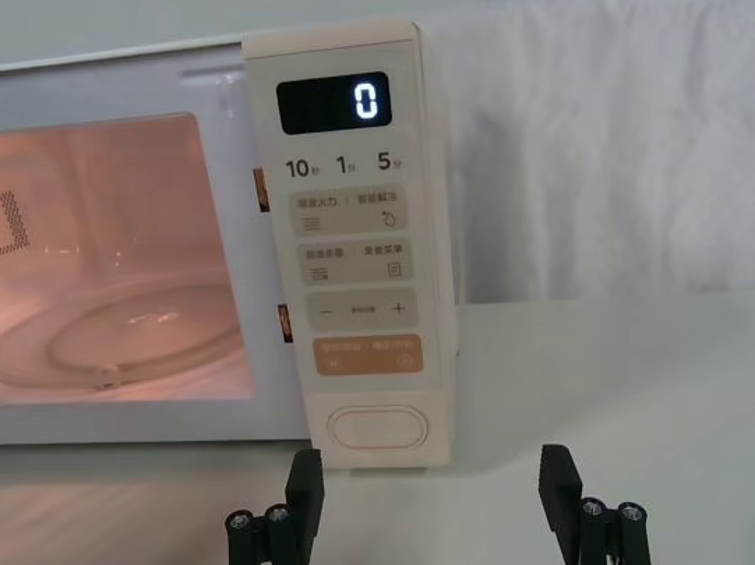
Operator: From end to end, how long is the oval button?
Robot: 5.8 centimetres
